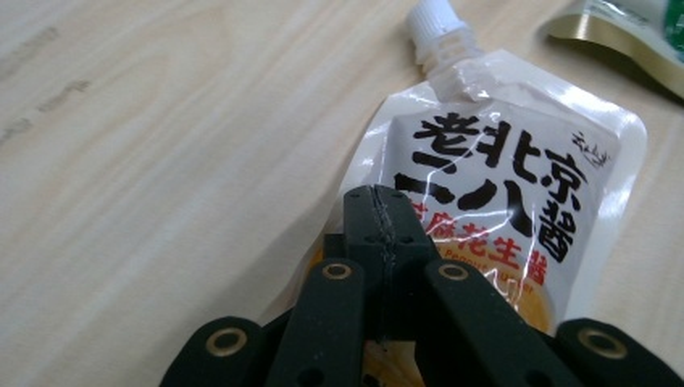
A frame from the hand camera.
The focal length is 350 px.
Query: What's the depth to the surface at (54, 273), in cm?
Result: About 10.7 cm
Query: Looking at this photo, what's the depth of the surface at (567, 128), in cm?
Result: About 12.4 cm
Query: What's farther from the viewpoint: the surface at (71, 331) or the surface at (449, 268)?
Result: The surface at (71, 331)
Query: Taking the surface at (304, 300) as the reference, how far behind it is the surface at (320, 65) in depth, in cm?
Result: About 7.5 cm
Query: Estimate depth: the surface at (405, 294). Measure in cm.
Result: About 7.7 cm
